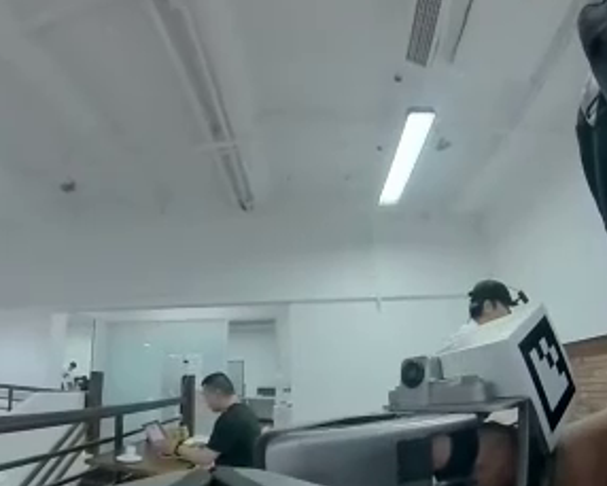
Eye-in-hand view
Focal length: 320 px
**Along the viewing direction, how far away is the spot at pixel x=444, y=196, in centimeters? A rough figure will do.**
Maybe 422 centimeters.

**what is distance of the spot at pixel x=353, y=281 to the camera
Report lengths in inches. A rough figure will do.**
Its depth is about 152 inches.

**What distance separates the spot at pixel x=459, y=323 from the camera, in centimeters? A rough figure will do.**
It's roughly 378 centimeters from the lens.

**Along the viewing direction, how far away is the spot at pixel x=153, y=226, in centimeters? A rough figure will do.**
Approximately 401 centimeters.

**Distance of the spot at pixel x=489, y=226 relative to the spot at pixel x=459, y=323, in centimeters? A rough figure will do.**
The distance is about 132 centimeters.

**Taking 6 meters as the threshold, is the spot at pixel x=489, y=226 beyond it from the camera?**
no

